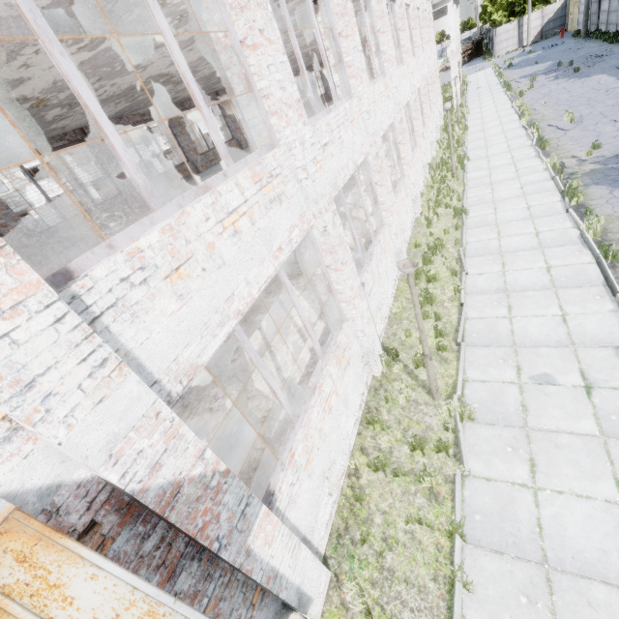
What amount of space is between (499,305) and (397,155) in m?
7.70

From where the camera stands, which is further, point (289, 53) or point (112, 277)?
point (289, 53)

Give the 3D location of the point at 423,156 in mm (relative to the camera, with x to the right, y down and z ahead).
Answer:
(5921, -7987, 16125)

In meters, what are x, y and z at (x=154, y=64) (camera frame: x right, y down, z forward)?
(-4.08, -6.44, 8.12)

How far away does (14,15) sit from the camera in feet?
12.7

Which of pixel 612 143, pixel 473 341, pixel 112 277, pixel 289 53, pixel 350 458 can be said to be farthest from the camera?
pixel 289 53

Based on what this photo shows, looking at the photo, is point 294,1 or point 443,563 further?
point 294,1

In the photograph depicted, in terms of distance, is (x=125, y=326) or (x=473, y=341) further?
(x=473, y=341)

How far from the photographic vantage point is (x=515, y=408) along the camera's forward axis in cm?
575

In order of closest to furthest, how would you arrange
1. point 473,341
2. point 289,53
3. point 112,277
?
1. point 112,277
2. point 473,341
3. point 289,53

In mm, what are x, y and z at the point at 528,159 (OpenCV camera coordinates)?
(10142, -6963, 14328)

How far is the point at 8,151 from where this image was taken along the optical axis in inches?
385

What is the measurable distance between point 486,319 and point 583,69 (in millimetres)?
29119

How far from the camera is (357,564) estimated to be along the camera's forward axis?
477cm

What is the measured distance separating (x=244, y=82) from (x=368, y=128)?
4816 millimetres

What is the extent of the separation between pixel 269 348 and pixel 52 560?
6.33 metres

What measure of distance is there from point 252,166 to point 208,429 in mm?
5197

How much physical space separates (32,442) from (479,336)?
7933mm

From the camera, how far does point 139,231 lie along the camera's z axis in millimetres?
2754

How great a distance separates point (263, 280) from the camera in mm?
4066

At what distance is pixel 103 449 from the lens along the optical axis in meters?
2.11

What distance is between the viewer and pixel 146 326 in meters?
2.64

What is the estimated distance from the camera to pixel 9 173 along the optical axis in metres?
24.6
